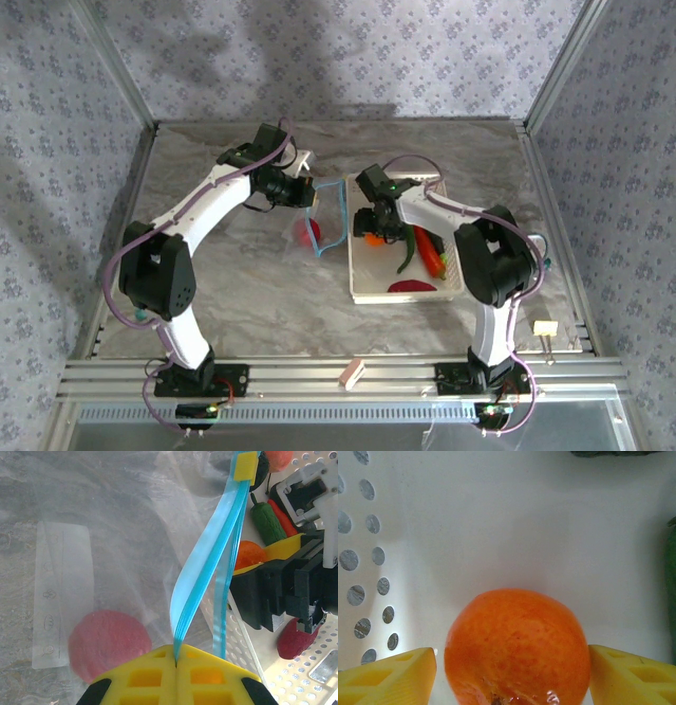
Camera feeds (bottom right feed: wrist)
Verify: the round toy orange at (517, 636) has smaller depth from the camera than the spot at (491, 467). Yes.
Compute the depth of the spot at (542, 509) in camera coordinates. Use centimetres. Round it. 10 cm.
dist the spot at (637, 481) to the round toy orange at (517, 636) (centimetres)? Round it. 9 cm.
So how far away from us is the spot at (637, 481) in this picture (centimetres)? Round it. 9 cm.
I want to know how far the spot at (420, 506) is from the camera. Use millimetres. 111 mm.
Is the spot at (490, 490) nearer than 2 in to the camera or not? No.
